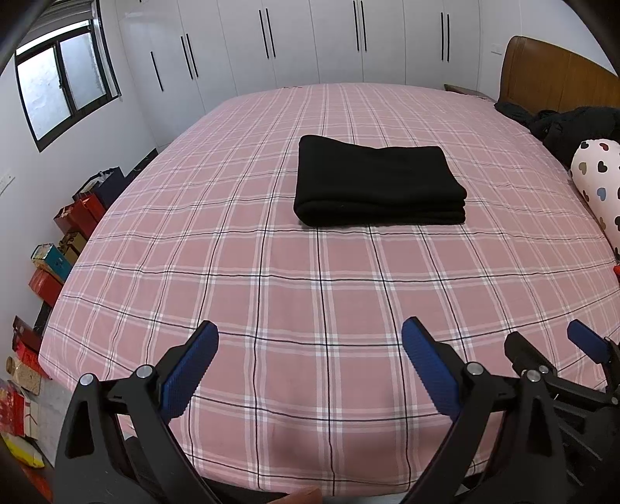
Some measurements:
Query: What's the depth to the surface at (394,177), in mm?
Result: Approximately 365 mm.
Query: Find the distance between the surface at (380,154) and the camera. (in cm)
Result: 41.5 cm or so.
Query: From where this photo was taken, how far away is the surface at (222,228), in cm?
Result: Maybe 40.9 cm.
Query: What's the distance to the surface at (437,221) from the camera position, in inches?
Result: 14.1 in from the camera.
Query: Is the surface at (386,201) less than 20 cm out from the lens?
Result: No
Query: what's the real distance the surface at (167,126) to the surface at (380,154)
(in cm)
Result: Roughly 269.3 cm.
